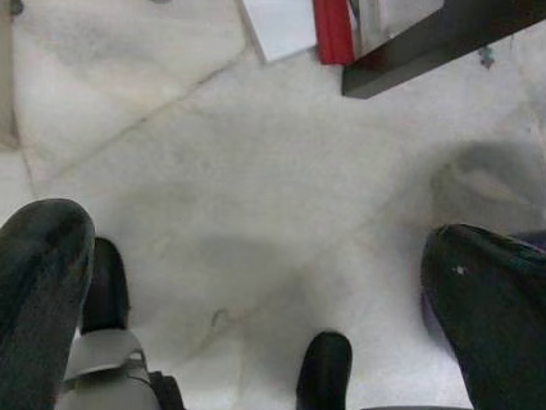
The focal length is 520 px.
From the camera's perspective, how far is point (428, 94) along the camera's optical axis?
0.769 metres

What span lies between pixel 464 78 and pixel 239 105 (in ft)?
1.112

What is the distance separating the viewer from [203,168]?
2.238 feet

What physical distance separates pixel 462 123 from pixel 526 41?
6.39 inches

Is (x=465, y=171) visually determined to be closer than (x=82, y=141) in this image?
No

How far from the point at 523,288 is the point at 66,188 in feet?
2.063

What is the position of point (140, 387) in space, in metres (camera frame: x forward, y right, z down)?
(0.332, -0.086, 0.119)

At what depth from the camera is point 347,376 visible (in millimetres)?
704

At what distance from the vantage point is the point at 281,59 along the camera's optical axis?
706 millimetres

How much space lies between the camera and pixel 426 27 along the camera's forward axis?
55.5 centimetres

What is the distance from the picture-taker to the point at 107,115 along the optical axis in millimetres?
646

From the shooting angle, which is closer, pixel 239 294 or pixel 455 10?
pixel 455 10

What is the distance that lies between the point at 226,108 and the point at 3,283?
639 millimetres

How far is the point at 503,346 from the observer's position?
0.082 m

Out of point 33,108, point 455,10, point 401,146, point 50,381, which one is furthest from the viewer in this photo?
point 401,146

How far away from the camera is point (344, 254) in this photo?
739 millimetres

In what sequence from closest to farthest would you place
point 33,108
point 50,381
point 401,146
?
point 50,381, point 33,108, point 401,146

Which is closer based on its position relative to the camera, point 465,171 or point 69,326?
point 69,326

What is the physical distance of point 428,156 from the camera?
0.772 m

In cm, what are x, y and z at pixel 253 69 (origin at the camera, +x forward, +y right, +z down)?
(69.8, -2.8, -18.0)

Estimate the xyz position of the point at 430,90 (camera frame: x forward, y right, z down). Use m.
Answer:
(0.769, 0.223, -0.164)

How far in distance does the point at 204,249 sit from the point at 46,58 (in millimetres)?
312

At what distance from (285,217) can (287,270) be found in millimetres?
73
